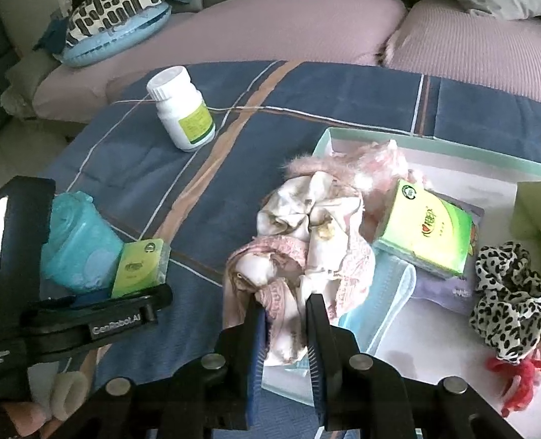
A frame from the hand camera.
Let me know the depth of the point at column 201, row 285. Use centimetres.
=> 25.6 centimetres
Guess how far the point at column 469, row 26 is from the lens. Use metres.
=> 0.441 metres
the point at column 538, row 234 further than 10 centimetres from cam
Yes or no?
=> yes
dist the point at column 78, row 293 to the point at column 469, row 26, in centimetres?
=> 76.7 centimetres
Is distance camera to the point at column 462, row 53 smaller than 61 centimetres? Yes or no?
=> yes
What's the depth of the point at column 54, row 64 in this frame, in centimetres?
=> 110.7 centimetres
